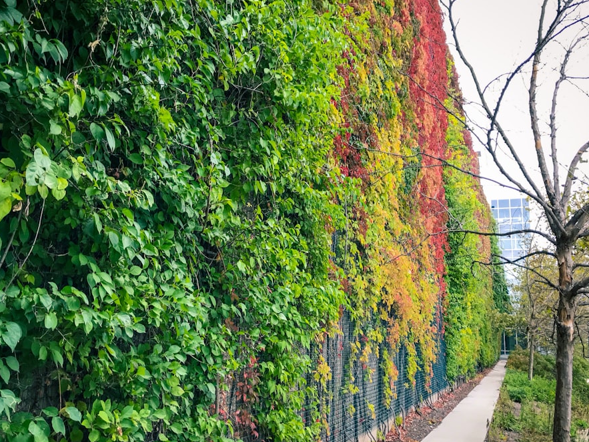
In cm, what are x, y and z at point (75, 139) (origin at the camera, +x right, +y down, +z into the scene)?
(-96, -36, 200)

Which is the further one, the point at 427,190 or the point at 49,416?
the point at 427,190

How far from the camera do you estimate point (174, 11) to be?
2413 millimetres

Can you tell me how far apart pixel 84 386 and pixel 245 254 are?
4.33 ft

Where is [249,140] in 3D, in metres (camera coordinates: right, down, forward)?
(-0.33, -0.58, 3.28)

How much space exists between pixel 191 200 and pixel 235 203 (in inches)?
18.0

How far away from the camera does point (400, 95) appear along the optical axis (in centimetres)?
774

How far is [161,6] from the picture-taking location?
7.38 ft

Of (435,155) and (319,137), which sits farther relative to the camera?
(435,155)

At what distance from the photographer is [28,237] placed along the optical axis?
6.08 ft

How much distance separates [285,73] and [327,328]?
2.47 m

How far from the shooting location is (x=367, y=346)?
19.3 feet

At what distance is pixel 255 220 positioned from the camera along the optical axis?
327 centimetres

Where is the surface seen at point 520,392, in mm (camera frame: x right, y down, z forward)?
(6207, 4697, 12440)

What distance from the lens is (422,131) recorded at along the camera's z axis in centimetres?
911

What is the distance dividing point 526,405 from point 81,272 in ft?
37.7

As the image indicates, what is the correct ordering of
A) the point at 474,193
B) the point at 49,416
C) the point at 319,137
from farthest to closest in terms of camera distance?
the point at 474,193 > the point at 319,137 > the point at 49,416

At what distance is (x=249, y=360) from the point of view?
3137 millimetres

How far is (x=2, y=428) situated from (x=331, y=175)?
3151mm

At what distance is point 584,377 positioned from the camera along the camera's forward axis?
811 inches

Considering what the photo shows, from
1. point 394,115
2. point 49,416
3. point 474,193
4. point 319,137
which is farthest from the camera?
point 474,193

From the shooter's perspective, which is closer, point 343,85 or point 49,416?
point 49,416

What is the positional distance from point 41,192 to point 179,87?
1.40 metres
